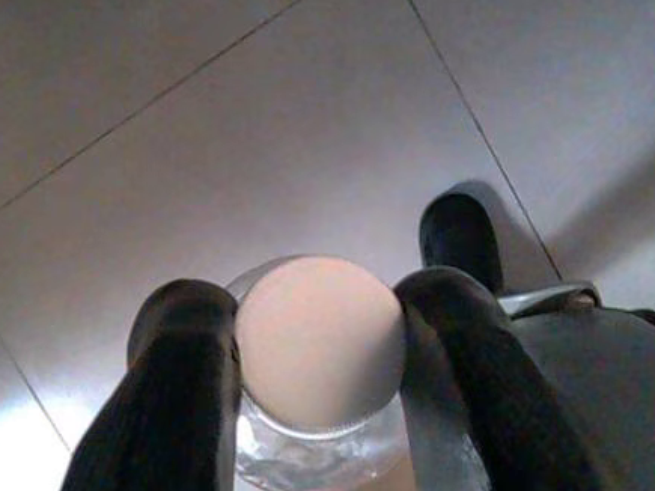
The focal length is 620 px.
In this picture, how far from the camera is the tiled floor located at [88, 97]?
Close to 0.620 metres.

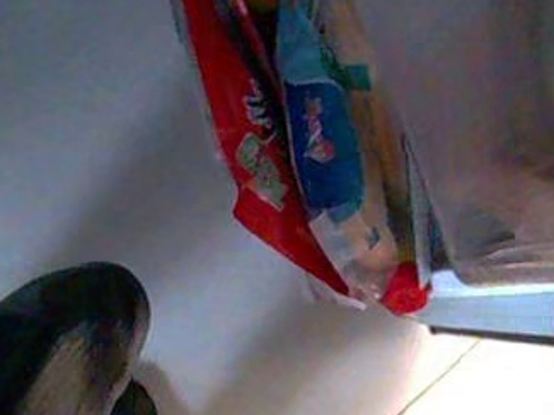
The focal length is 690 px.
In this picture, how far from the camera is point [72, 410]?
Close to 0.078 metres.

